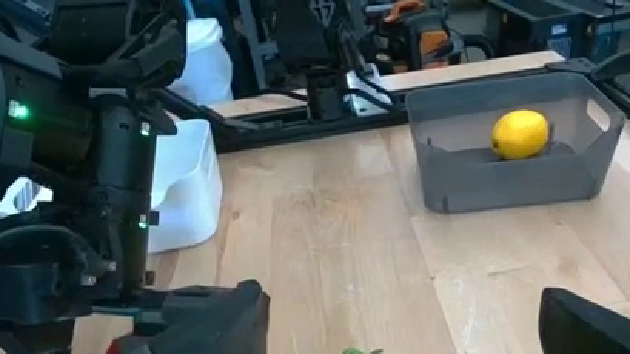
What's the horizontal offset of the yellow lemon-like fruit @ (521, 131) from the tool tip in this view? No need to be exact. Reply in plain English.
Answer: The arm's lateral step to align the jaws with the yellow lemon-like fruit @ (521, 131) is 6 inches to the right.
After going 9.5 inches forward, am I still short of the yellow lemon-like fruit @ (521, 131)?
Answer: yep
